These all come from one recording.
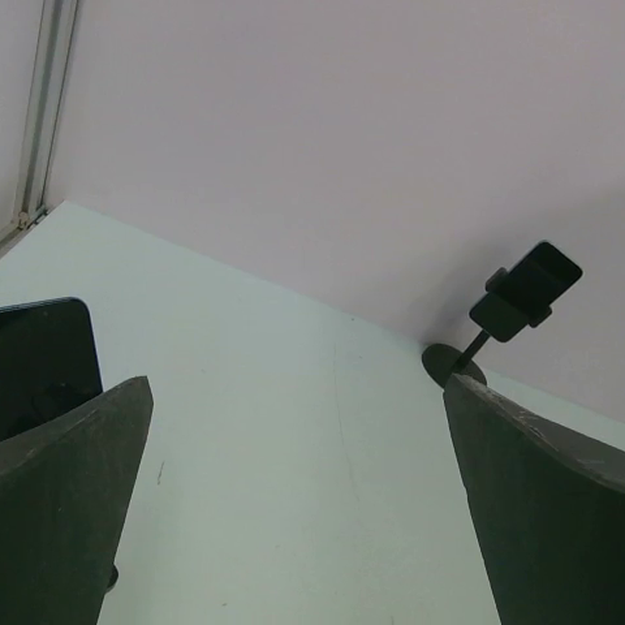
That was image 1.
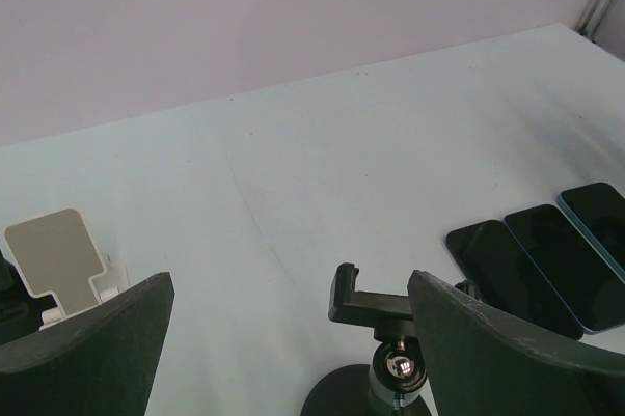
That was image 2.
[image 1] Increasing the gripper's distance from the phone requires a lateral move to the right.
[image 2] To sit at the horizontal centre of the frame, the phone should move left.
